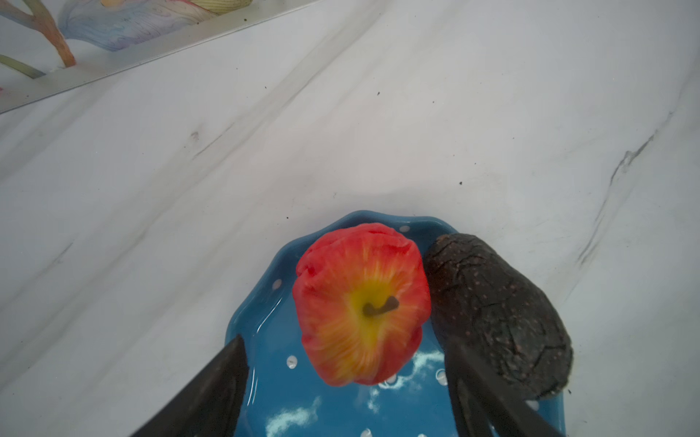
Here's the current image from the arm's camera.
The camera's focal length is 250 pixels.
Please give the horizontal and the vertical move that line up the jaws with the red apple seen at (x=360, y=302). -> Right: 0.005m and up: 0.015m
How far is it, along the gripper's heading, from the fingertips to the red apple seen at (x=360, y=302)? -> 0.008m
gripper-frame offset to the dark brown avocado seen at (x=500, y=313)? -> Right: 0.066m, up: 0.004m and forward: 0.014m
